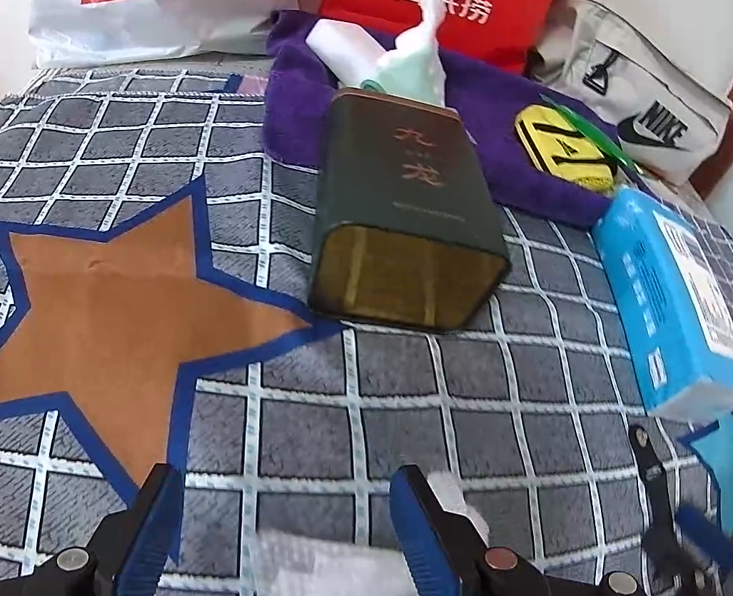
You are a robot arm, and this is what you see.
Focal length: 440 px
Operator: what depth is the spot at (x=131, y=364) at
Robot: 16.3 cm
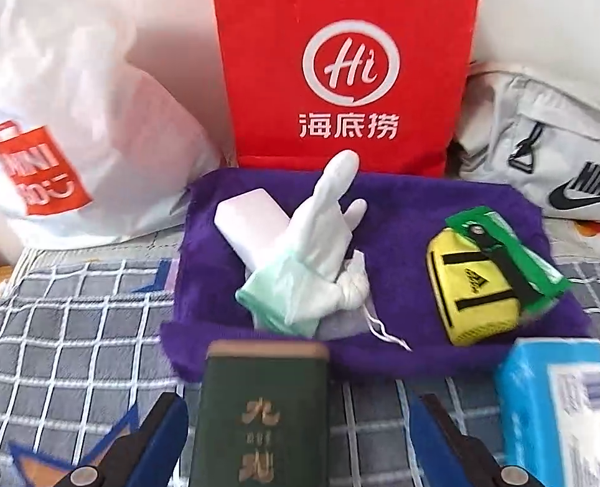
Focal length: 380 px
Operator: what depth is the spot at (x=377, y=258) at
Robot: 35.4 cm
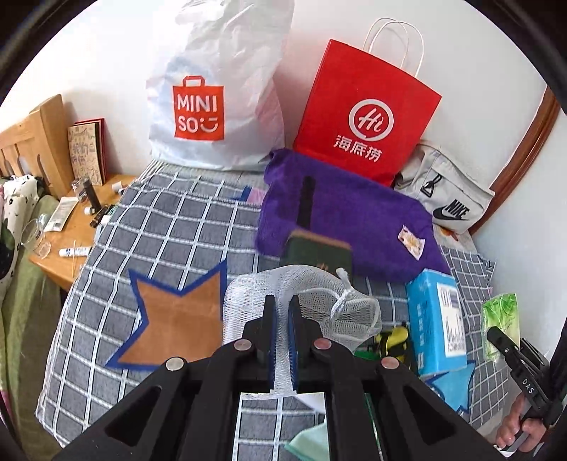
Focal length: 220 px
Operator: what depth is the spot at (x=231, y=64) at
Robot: 19.4 cm
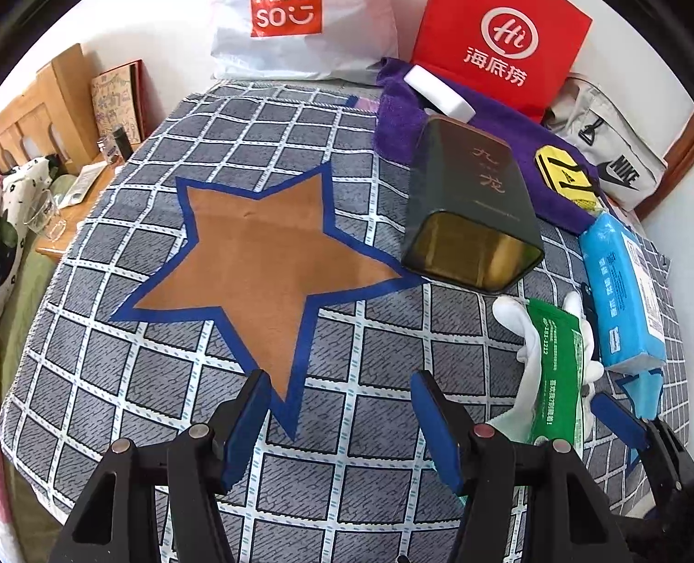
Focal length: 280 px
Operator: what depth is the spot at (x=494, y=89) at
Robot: 30.7 cm
